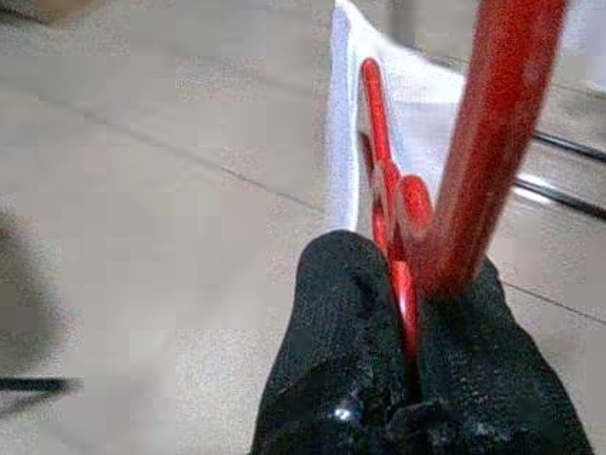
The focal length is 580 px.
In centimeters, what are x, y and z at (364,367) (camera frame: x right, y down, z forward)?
(0.7, 1.5, 6.3)

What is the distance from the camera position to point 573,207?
0.981 metres

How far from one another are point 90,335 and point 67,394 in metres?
0.097

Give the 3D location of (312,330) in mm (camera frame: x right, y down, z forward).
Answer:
(1, 12, 68)

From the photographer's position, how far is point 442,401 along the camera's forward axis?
0.197ft

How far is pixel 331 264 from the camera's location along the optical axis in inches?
3.12

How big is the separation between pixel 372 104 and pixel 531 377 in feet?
0.301

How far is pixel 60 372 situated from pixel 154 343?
0.154 m

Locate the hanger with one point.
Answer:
(495, 86)

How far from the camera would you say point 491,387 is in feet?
0.196

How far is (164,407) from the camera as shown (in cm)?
90.9

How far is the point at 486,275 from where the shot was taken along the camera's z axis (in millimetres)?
73

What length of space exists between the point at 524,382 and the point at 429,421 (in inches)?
0.44

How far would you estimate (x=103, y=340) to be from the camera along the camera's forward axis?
0.988 m

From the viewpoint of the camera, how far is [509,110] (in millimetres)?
62
